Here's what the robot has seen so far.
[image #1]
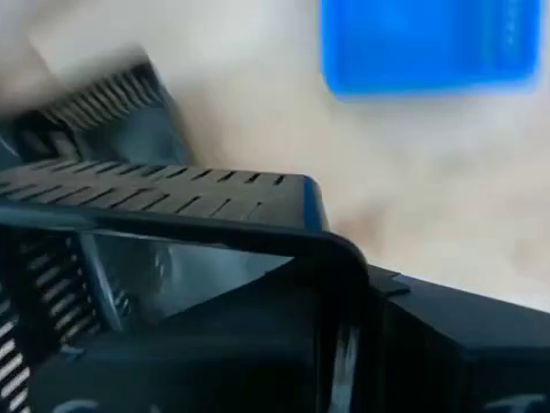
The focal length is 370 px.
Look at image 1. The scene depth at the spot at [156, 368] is 3.7 centimeters.
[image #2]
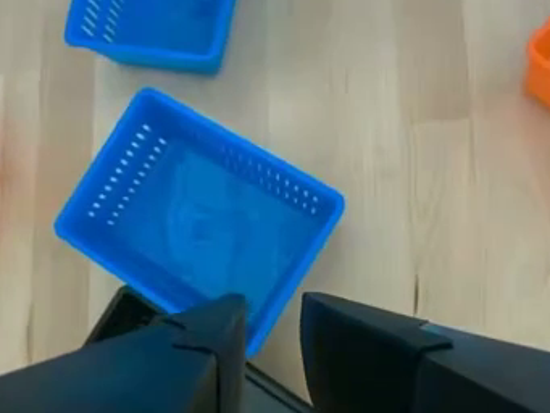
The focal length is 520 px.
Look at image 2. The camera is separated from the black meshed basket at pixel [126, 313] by 33.1 centimeters.
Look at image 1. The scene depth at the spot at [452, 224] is 27.1 centimeters.
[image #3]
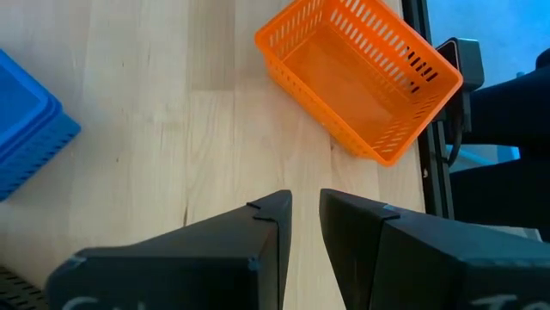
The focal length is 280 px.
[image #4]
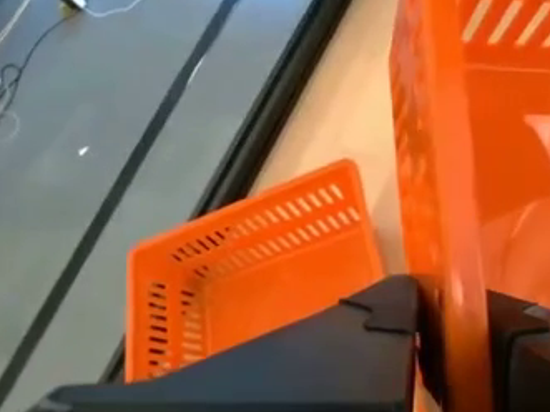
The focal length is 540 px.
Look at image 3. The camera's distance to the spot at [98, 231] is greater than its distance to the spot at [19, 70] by 5.0 centimeters.
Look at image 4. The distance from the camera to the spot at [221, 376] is 4.9 centimeters.
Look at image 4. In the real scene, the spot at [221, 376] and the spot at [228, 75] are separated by 194.4 centimeters, point to point.
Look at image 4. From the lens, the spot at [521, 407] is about 6.1 centimeters away.
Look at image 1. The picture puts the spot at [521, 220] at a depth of 26.3 centimeters.
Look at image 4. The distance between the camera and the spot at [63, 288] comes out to 187.6 centimeters.
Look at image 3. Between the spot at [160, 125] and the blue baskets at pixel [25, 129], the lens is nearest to the blue baskets at pixel [25, 129].
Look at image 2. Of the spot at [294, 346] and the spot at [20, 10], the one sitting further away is the spot at [20, 10].
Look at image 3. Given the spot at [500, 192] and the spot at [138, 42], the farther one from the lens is the spot at [500, 192].
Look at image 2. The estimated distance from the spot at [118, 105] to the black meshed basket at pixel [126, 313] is 17.3 centimeters.
